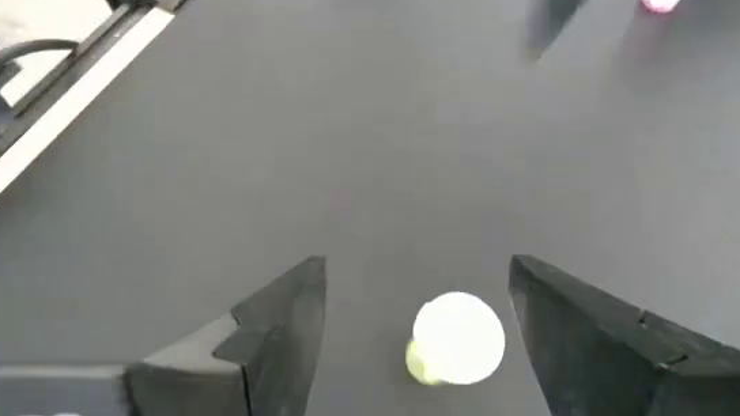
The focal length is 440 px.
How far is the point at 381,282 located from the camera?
20.9 cm

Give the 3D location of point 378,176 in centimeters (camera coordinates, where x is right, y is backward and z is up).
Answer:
(0.5, -23.2, 1.7)

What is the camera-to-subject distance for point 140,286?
204 mm

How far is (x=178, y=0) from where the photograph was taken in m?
0.275

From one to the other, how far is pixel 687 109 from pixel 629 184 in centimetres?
7.2

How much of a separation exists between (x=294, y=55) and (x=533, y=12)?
0.161 m

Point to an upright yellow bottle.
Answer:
(455, 341)

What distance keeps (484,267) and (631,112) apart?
0.137 m

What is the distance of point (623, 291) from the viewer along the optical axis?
0.211 meters

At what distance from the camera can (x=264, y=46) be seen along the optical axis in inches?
10.46

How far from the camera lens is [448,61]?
0.266 metres

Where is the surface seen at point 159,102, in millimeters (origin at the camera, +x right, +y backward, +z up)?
(-118, -247, 59)

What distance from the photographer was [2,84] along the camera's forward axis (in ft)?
0.743

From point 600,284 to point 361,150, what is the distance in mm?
138

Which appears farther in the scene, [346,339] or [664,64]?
[664,64]

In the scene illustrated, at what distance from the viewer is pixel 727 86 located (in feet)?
0.874

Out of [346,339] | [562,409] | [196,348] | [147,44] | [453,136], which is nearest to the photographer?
[196,348]

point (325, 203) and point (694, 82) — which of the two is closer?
point (325, 203)
